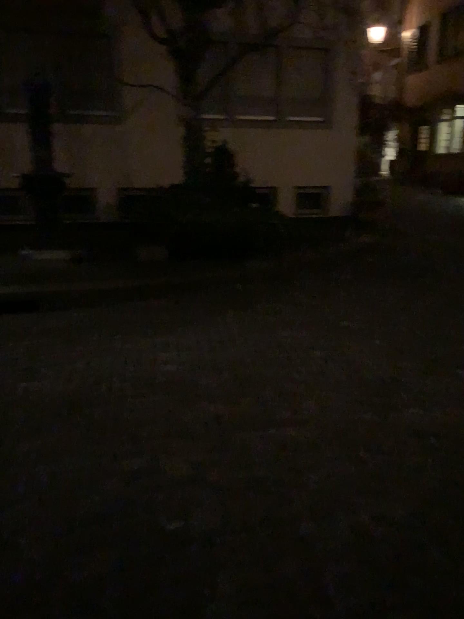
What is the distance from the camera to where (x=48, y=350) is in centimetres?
366

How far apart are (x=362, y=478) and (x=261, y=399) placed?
0.86 meters

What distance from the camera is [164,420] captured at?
8.84 ft

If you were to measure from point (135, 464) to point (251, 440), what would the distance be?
0.57 m

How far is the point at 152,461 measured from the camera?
2.33m

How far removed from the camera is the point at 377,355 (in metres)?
3.59

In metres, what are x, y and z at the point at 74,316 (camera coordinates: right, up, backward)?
(-1.36, -0.12, -4.47)

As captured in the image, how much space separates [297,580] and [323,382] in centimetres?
159

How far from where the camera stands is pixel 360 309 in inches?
183

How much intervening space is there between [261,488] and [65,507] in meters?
0.79

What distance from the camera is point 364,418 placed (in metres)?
2.74

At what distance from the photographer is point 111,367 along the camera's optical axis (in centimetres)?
337

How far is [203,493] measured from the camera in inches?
83.2

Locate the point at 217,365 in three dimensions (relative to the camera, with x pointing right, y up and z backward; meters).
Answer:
(-0.09, -0.42, -3.43)

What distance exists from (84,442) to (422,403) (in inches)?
72.7

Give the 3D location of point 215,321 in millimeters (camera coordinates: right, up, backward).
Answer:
(-134, -159, -4324)

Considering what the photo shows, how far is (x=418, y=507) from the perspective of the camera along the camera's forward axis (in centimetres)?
204
